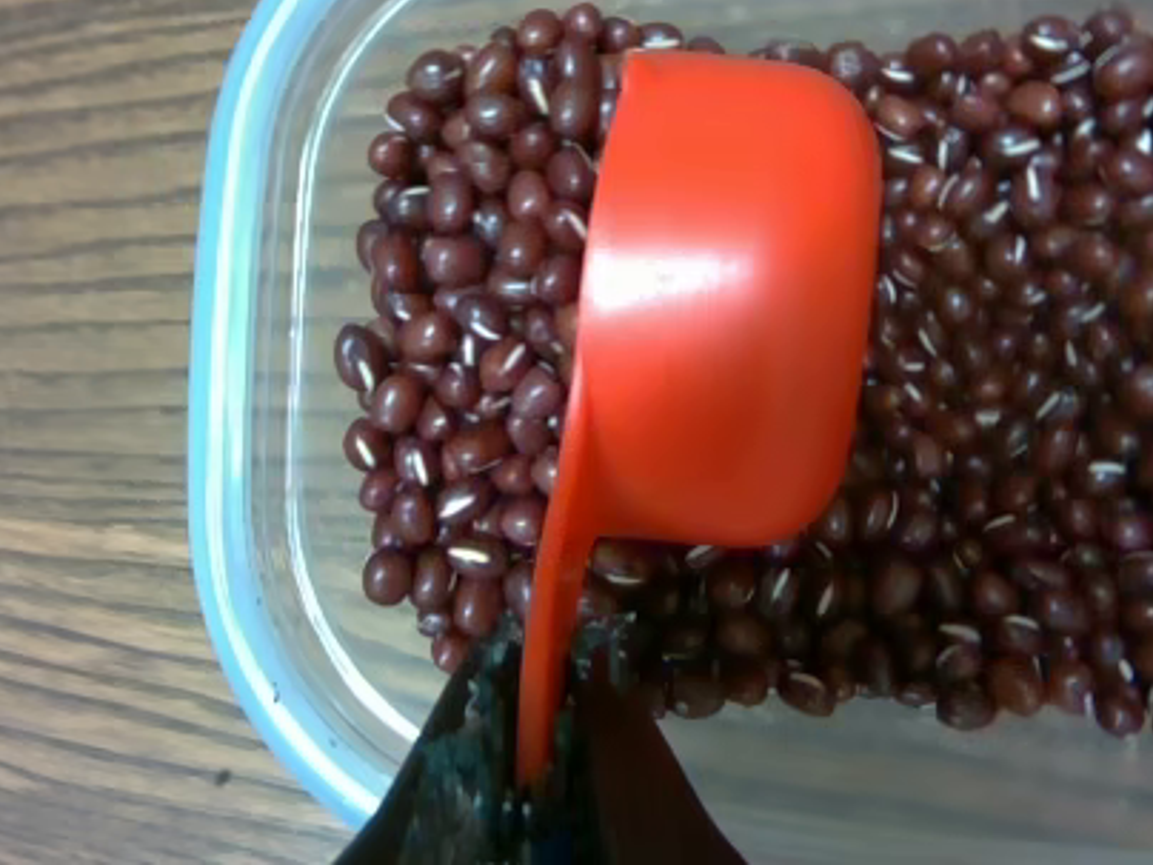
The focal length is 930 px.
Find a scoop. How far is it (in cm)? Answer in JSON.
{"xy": [726, 298], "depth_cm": 9.2}
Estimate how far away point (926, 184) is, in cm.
12.3
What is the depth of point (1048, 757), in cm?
14.8
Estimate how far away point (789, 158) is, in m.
0.095
